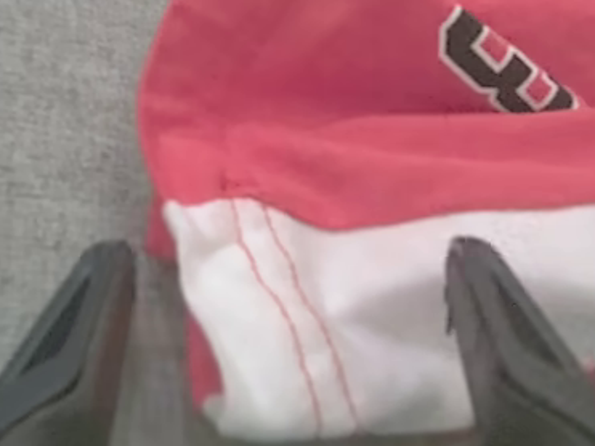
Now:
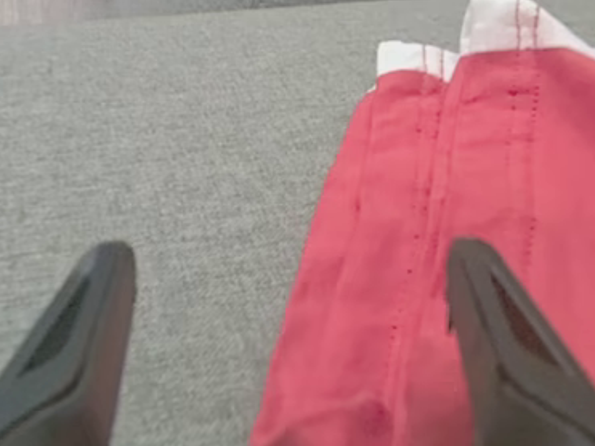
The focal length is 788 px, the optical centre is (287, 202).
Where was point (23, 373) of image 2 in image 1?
on the gripper
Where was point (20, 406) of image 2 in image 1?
on the gripper
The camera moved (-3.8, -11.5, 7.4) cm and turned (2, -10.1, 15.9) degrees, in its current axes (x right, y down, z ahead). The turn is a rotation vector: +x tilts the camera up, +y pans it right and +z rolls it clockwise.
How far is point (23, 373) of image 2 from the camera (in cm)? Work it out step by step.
Match in image 1: it moves with the camera, so can't triangulate
Depth ≈ 8.2 cm
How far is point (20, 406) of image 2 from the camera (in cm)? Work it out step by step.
Match in image 1: it moves with the camera, so can't triangulate
Depth ≈ 7.7 cm
